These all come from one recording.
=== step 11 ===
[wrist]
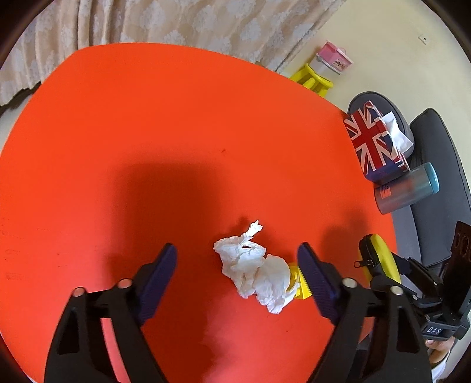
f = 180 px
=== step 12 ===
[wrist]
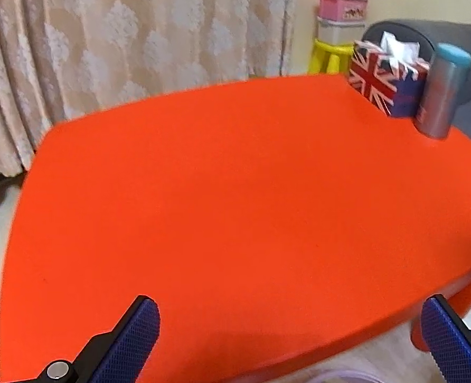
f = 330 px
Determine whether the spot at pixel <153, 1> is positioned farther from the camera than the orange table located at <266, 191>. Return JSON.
{"value": true}

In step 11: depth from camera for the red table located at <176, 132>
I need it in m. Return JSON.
{"value_m": 0.17}

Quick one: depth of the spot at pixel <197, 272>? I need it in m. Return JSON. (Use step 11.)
{"value_m": 0.14}

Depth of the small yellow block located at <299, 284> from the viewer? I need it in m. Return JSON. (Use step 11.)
{"value_m": 0.14}

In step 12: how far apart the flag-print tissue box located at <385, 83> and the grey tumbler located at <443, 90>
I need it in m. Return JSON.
{"value_m": 0.11}

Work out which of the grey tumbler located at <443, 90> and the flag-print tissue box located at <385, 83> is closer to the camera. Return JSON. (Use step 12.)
{"value": "grey tumbler"}

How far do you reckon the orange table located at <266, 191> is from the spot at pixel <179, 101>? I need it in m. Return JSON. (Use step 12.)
{"value_m": 0.30}

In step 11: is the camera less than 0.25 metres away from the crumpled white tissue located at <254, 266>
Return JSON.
{"value": true}

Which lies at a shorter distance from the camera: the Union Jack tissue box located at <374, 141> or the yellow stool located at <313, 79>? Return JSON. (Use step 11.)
{"value": "Union Jack tissue box"}

